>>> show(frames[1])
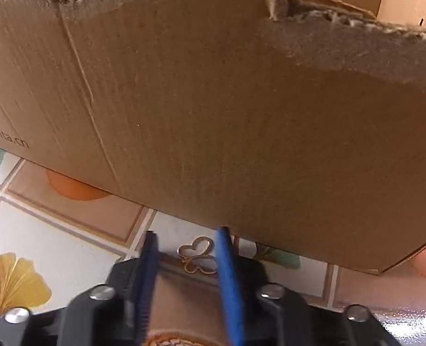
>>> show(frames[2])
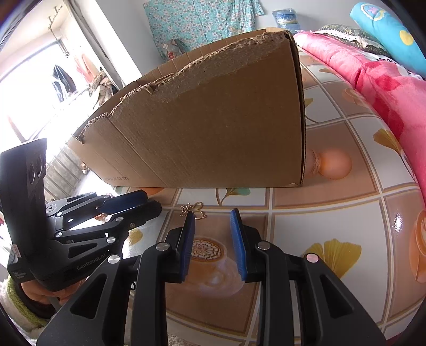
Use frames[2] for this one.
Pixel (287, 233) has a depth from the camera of 0.105 m.
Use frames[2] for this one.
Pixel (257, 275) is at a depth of 0.065 m.
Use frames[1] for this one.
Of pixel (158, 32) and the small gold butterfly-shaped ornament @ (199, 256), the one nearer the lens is pixel (158, 32).
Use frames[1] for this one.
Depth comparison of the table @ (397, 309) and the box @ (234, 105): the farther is the table.
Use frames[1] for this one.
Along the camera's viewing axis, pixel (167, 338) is 0.105 m out.
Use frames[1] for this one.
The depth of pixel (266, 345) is 0.066 m.
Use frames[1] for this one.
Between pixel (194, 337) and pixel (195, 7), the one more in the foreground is pixel (195, 7).
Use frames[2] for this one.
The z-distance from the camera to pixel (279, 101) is 0.073 m.
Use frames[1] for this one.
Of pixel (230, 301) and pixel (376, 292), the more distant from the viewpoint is pixel (376, 292).
